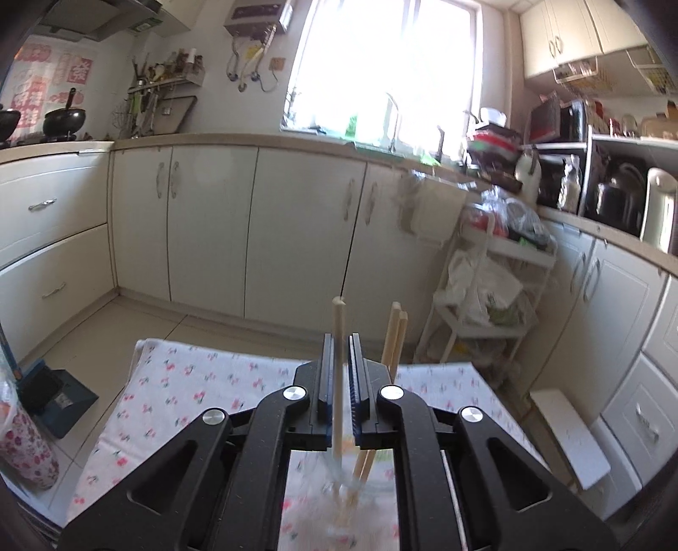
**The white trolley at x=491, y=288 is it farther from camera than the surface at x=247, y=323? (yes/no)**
no

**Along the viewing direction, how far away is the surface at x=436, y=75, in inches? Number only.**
46.2

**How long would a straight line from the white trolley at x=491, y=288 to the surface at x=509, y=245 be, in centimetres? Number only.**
14.4

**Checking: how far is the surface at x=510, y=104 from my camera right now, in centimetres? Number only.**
106.1

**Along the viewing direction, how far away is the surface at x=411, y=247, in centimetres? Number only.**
90.3

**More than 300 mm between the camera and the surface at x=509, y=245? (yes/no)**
yes

